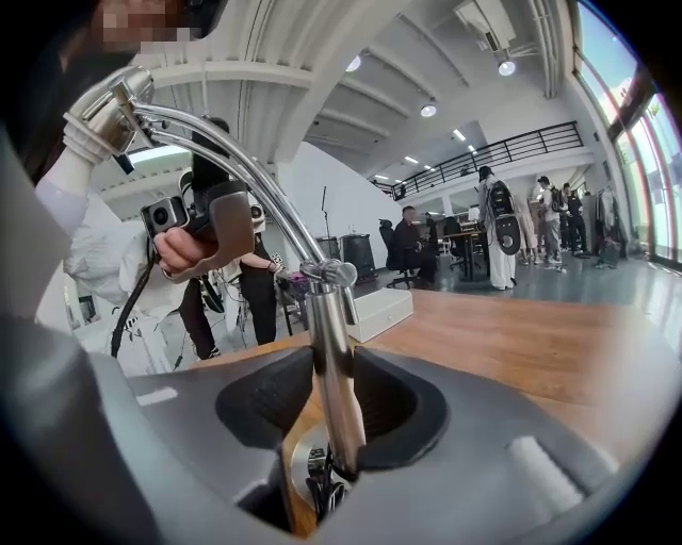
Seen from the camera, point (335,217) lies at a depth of 3.3 metres.
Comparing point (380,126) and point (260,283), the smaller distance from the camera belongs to point (260,283).
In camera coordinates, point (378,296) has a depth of 0.6 metres.
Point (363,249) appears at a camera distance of 3.3 metres.
